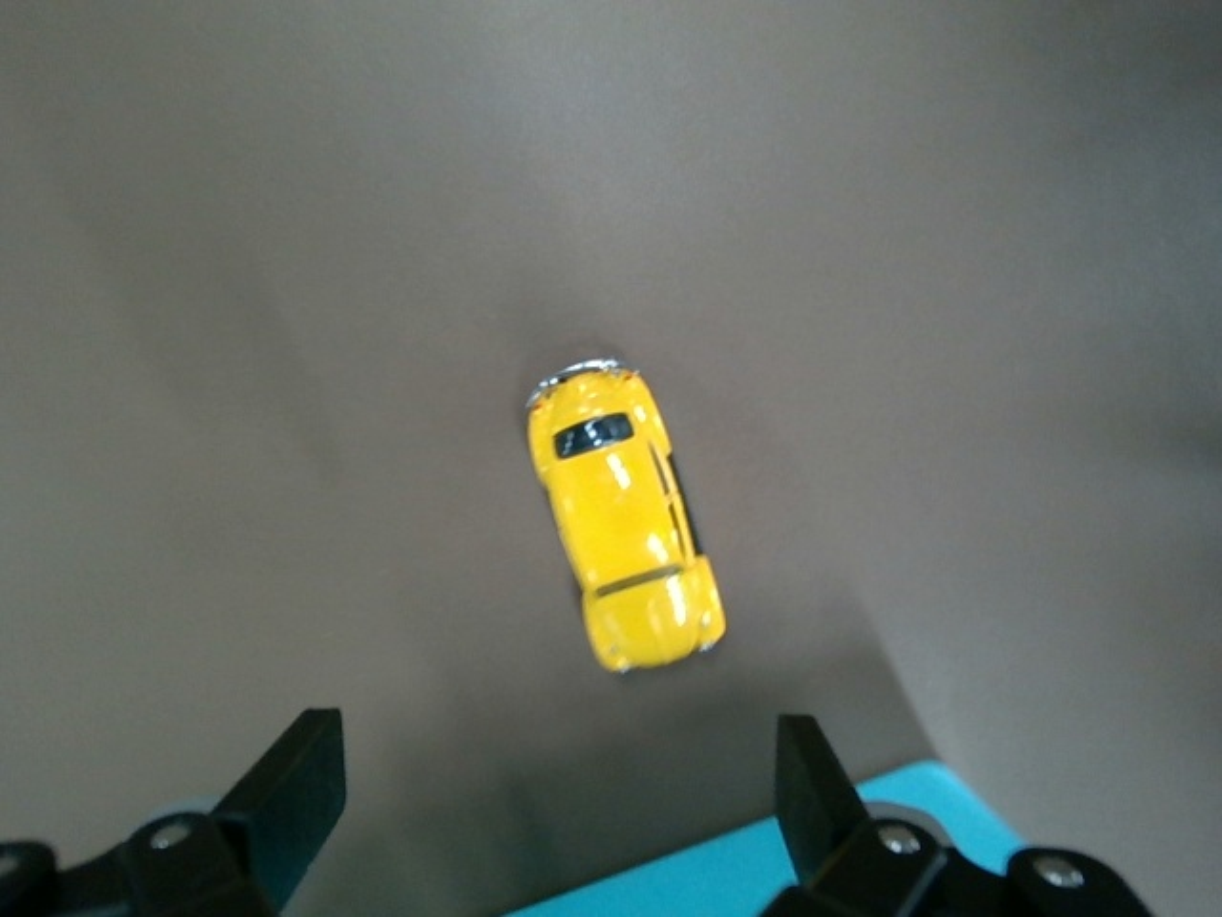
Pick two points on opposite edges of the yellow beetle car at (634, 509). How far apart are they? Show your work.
Physical span ≈ 4.3 cm
Edge pixels: (560, 533), (682, 494)
Span in the image = sqrt((682 - 560)^2 + (533 - 494)^2) = 128 px
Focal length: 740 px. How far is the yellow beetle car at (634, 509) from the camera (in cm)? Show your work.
Depth = focal length * physical span / span in the image = 740 * 4.3 / 128 = 24.9 cm
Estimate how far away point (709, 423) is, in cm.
26.5
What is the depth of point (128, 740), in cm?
28.2
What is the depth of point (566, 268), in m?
0.260
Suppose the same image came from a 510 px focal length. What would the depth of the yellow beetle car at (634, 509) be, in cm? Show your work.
Depth = focal length * physical span / span in the image = 510 * 4.3 / 128 = 17.1 cm
